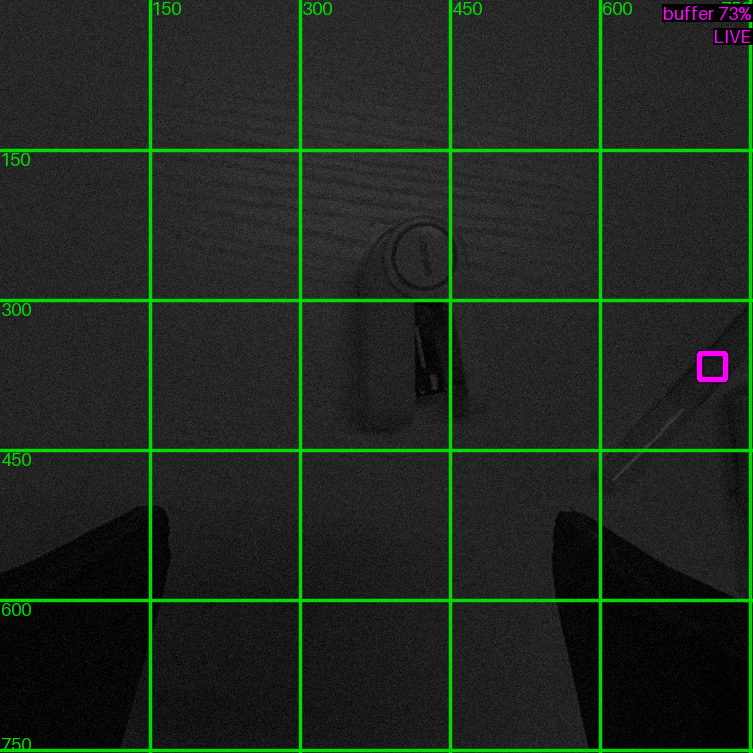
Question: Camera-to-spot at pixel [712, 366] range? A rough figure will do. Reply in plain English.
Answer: Along the camera's viewing axis, the spot at pixel [712, 366] is 10in out.

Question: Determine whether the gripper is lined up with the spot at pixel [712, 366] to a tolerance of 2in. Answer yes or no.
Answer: no

